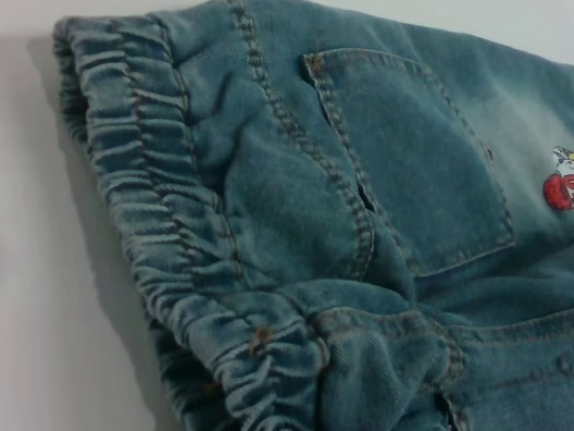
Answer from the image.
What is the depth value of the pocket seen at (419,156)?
about 343 millimetres
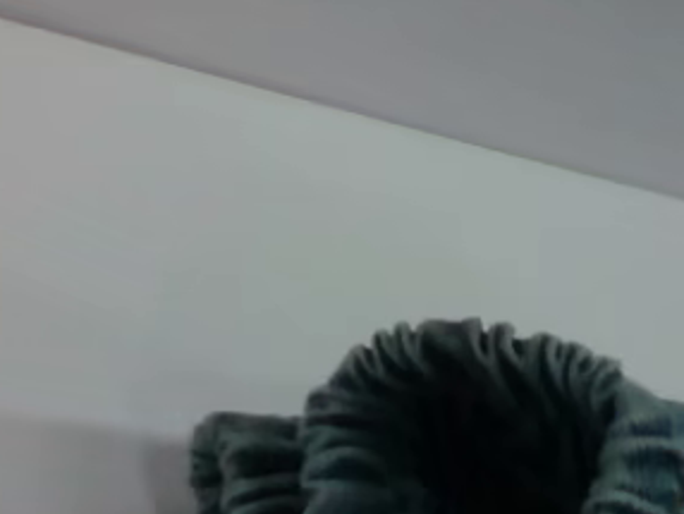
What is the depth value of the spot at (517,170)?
about 409 millimetres
